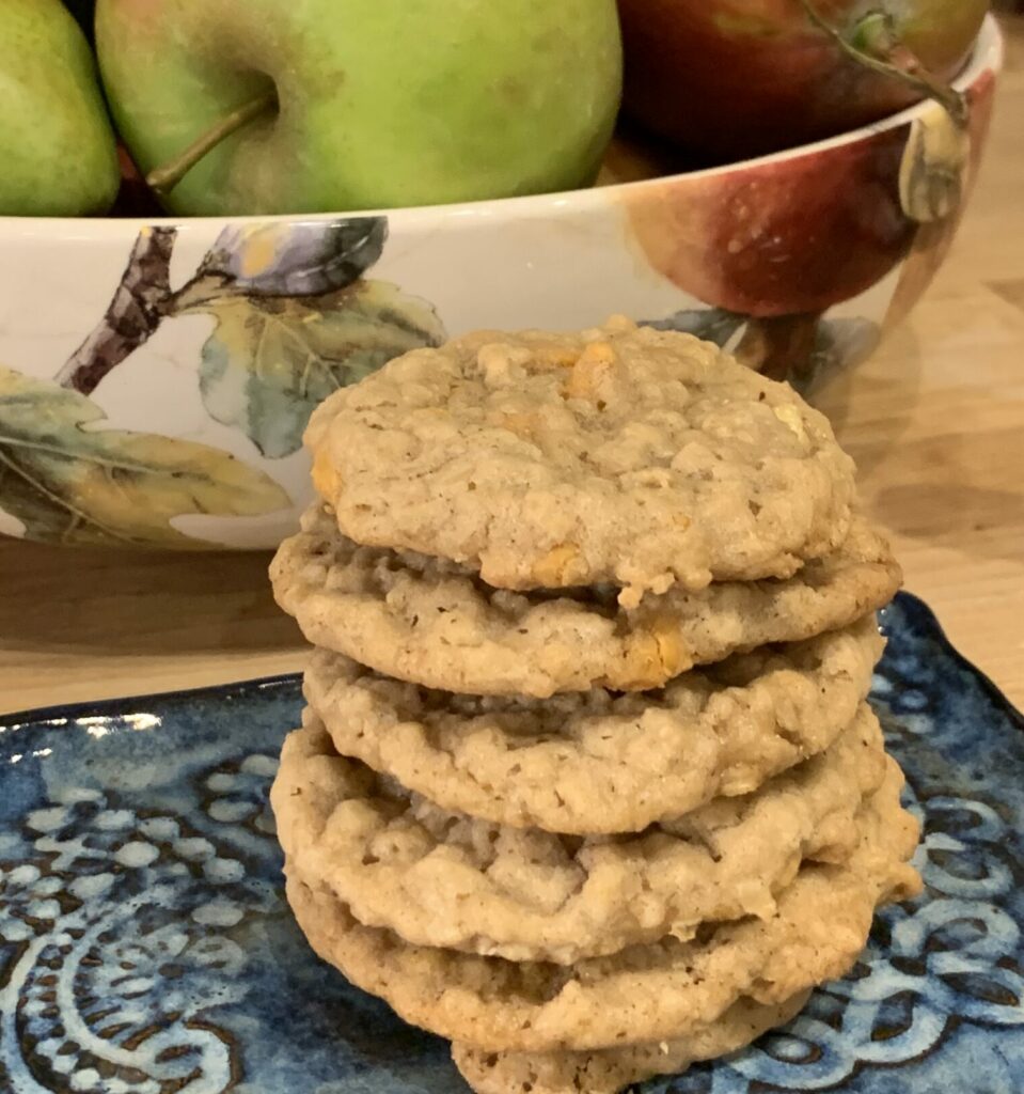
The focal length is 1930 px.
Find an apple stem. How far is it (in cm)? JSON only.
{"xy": [208, 142], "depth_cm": 28.5}
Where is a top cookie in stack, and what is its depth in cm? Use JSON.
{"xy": [574, 517], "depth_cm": 22.0}
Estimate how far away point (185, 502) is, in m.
0.296
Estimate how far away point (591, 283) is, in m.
0.285
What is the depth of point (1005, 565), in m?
0.331
